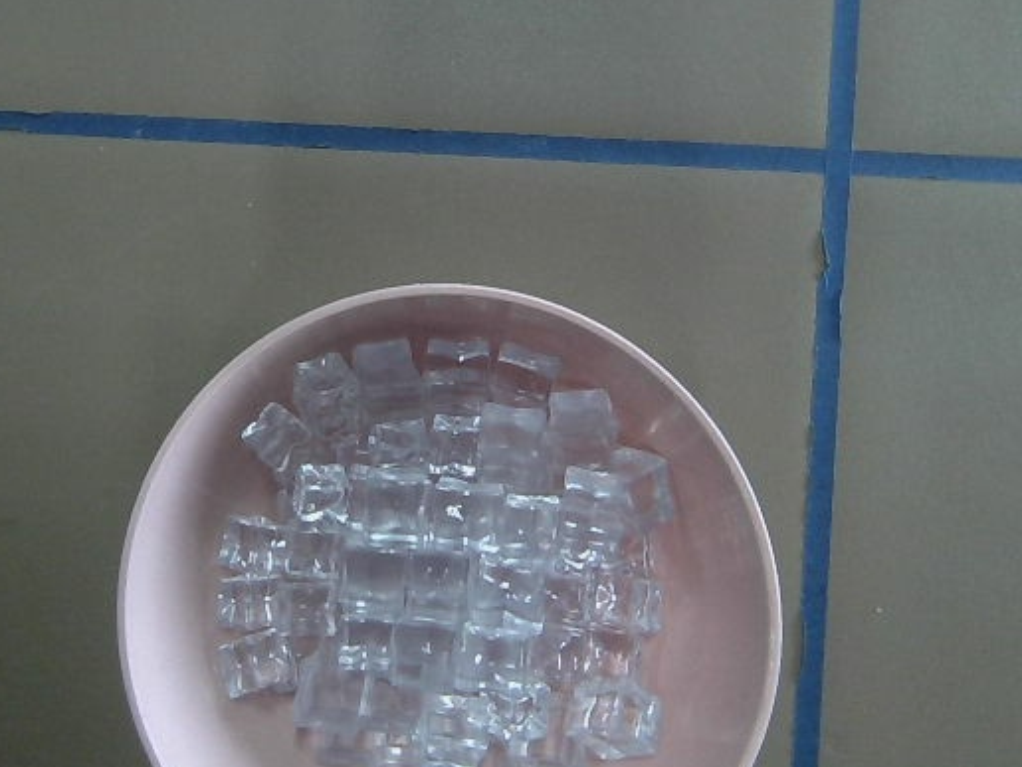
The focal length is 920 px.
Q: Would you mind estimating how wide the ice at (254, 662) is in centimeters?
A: 2.7 centimeters
